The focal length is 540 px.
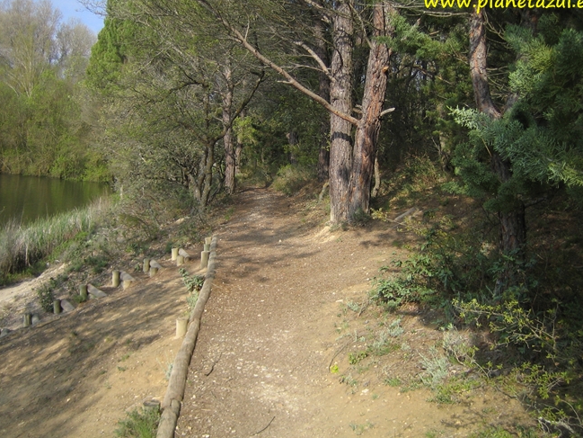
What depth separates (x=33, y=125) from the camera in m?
43.3

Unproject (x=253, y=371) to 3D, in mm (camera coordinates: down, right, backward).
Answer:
(1552, -383, -5499)

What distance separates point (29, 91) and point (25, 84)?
25.8 inches

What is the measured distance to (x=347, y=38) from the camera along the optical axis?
442 inches

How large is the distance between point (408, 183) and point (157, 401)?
9.04 metres

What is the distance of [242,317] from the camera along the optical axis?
693cm

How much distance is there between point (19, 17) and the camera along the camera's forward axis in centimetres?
4976

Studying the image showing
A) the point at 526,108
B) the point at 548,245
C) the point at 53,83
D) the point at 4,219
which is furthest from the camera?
the point at 53,83

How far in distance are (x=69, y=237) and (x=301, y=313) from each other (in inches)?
556

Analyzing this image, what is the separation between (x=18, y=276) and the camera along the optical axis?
51.6 ft

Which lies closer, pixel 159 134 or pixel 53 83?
pixel 159 134

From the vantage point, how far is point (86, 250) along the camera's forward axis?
49.5 ft

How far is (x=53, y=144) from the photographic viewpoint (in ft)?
145

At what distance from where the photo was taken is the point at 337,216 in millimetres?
11020

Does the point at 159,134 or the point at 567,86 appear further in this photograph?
the point at 159,134

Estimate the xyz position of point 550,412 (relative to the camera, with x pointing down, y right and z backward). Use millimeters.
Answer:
(1217, 1630, -3399)

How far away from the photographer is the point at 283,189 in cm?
2089

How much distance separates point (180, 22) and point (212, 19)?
1.02 metres

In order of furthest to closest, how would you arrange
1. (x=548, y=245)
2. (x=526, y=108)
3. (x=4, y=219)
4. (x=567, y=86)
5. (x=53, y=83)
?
(x=53, y=83)
(x=4, y=219)
(x=548, y=245)
(x=526, y=108)
(x=567, y=86)

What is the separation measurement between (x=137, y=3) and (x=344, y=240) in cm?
696

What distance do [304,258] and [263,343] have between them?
12.0 feet

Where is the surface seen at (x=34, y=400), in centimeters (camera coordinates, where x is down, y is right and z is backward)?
(219, -310, -653)

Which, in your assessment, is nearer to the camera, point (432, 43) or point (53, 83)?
point (432, 43)
